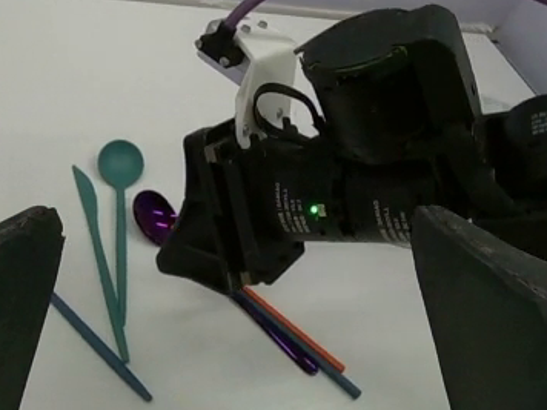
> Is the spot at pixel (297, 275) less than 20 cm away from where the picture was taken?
no
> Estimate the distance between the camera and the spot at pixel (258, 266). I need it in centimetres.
The spot at pixel (258, 266) sits about 34.1 cm away.
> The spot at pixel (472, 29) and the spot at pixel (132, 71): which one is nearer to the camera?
The closer one is the spot at pixel (132, 71).
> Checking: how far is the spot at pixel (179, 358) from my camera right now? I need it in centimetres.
I'd estimate 45.5 cm.
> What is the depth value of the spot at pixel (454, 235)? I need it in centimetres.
12.2 cm, roughly.
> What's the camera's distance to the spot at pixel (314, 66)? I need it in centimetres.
It's about 26.1 cm away.
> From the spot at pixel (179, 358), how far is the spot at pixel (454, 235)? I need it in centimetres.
Best guess: 36.5 cm.
